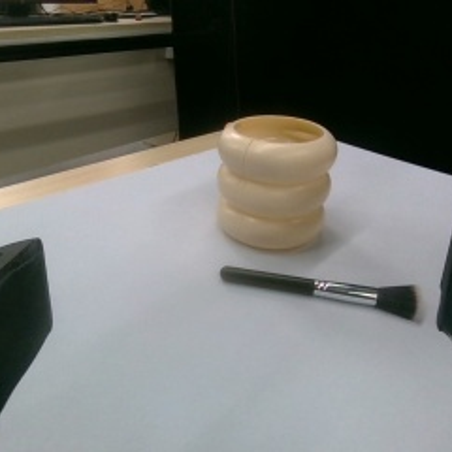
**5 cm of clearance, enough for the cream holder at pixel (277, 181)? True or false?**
false

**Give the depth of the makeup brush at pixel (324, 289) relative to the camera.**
31.1 cm

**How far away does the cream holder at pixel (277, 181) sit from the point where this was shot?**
32.9 cm

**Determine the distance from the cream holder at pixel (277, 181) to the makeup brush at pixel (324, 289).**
9.2 cm

